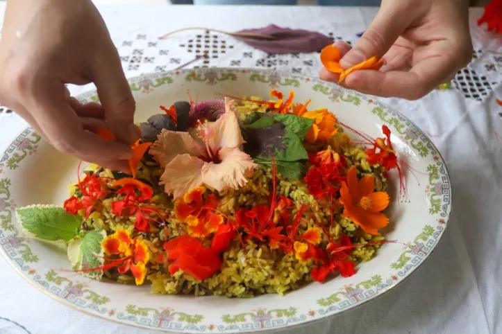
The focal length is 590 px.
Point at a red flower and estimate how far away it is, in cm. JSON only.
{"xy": [198, 253], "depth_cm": 43.7}
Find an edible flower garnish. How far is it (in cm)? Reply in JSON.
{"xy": [204, 156], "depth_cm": 49.0}
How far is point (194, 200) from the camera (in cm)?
46.2
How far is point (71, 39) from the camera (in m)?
0.368
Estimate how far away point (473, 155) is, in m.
0.575
